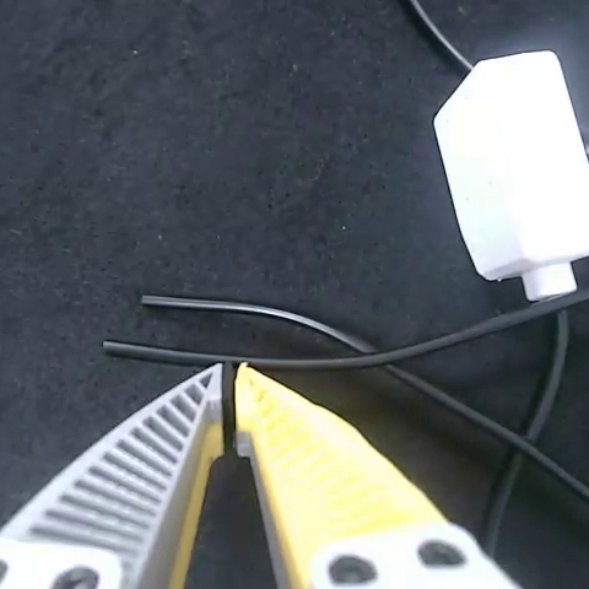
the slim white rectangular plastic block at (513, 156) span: 56 millimeters
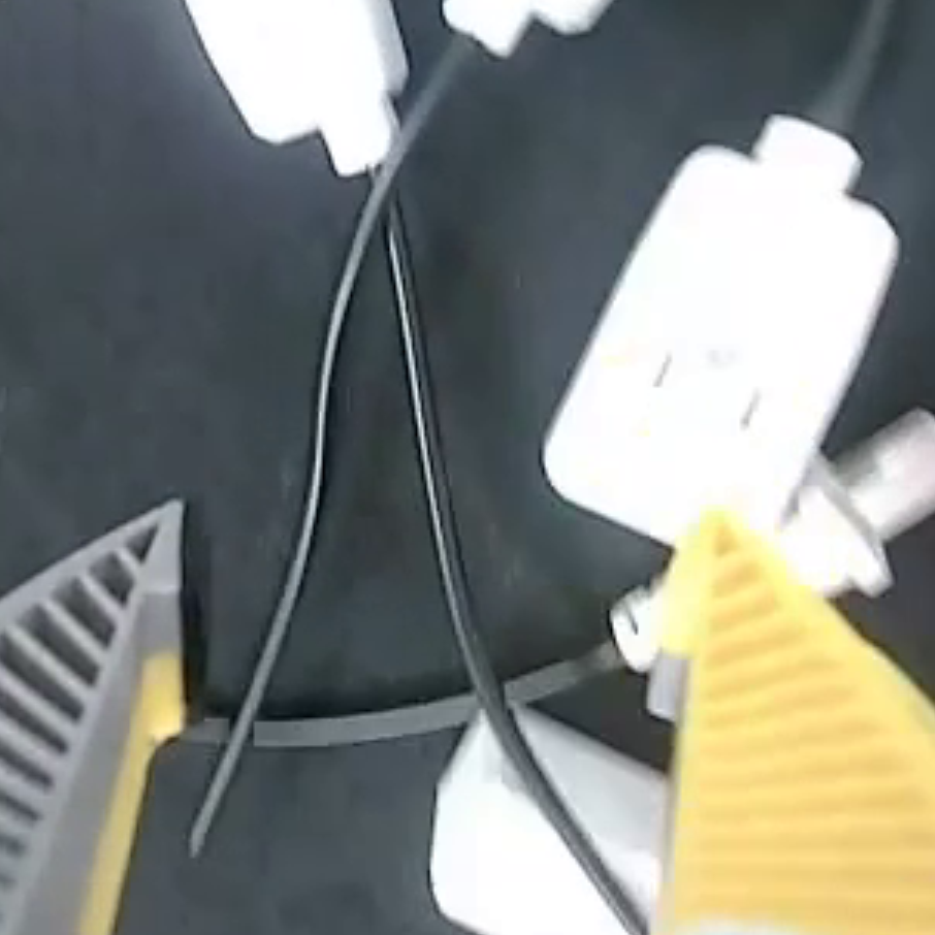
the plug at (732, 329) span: 56 millimeters
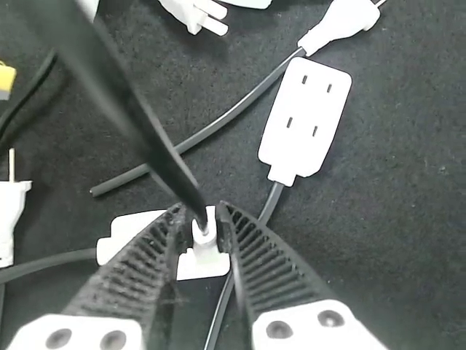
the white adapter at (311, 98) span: 56 millimeters
